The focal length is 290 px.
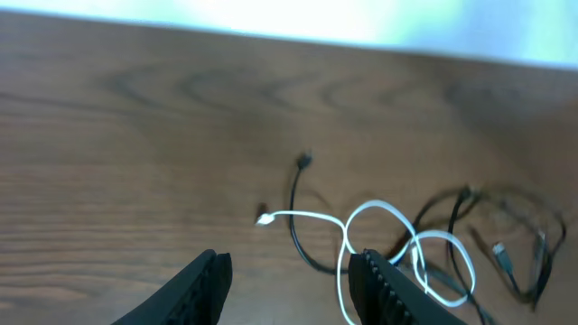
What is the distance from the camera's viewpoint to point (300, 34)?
469mm

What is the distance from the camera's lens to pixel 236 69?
42.6cm

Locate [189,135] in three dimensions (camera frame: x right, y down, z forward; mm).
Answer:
(-131, -34, 375)

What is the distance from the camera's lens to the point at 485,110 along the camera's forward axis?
1.771 feet

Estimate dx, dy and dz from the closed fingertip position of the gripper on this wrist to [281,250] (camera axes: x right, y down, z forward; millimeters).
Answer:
(-11, 74, 265)

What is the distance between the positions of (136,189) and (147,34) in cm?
22.1

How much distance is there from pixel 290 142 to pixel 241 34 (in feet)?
0.61

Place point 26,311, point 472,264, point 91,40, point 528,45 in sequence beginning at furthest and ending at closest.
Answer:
point 528,45 → point 472,264 → point 91,40 → point 26,311

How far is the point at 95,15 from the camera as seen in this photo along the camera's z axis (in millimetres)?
390

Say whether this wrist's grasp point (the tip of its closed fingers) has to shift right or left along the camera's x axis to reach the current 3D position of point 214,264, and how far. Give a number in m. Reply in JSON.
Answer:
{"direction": "left", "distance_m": 0.020}

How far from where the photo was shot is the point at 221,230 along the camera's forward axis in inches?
13.74

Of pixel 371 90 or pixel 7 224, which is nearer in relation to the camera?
pixel 7 224

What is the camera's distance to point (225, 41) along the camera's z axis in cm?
43.6

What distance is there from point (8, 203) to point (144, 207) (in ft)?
0.43

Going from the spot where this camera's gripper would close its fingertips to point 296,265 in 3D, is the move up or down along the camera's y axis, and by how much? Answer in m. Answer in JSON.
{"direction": "down", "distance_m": 0.093}

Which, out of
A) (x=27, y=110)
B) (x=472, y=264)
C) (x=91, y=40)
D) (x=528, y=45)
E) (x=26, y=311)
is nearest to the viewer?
(x=26, y=311)

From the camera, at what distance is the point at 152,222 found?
33.2 cm

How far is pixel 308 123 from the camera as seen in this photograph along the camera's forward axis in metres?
0.43

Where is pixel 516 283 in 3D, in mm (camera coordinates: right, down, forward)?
(337, 181, 435)

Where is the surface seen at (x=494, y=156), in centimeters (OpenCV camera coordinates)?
(35.4, -1.1, 50.7)

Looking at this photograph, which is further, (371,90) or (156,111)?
(371,90)

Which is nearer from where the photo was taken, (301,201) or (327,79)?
(301,201)

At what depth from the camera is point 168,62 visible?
40.1 centimetres

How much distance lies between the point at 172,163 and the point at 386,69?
0.38 meters

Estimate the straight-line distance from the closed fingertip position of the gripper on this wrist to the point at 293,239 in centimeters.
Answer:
28.0

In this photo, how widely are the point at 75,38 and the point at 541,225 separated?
29.76 inches

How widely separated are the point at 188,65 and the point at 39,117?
7.26 inches
